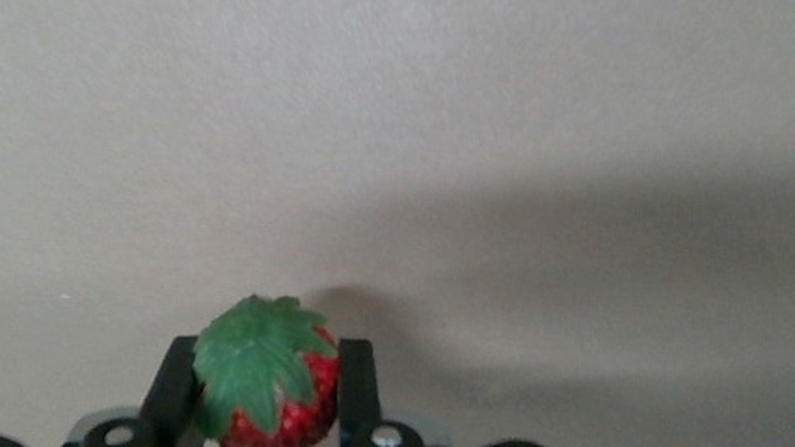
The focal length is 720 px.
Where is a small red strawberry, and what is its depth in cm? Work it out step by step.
Pixel: (269, 401)
Opposite edges: (196, 379), (337, 379)
Size in pixels = 337 − 196 = 141 px
Actual size ≈ 2.8 cm
Depth = focal length × actual size ÷ size in pixels = 720 × 2.8 ÷ 141 = 14.3 cm
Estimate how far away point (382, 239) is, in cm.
17.3
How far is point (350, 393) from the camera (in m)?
0.13
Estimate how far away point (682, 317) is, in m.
0.16
